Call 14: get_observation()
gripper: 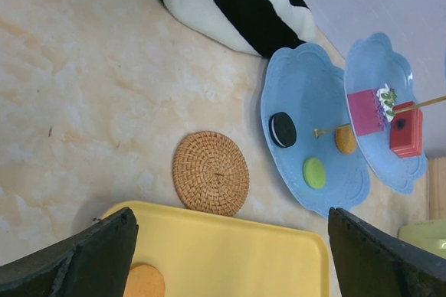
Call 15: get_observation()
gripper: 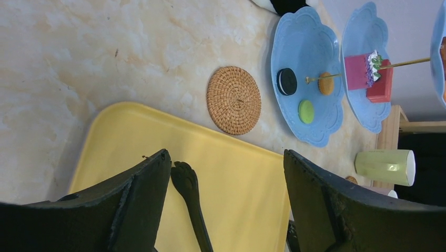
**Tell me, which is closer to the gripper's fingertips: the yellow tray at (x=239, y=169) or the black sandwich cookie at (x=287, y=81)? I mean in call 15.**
yellow tray

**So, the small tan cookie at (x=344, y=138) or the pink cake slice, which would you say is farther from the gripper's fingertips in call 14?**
small tan cookie

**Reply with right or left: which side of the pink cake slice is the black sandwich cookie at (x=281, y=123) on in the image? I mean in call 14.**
left

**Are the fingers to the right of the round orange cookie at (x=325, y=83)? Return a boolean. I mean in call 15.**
False

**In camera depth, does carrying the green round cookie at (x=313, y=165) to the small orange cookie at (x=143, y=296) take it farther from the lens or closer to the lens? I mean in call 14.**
closer

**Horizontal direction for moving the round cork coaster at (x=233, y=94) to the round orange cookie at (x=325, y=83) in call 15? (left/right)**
right

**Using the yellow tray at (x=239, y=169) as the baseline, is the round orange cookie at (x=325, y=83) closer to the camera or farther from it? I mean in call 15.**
farther

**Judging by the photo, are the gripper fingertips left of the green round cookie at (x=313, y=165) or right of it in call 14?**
left

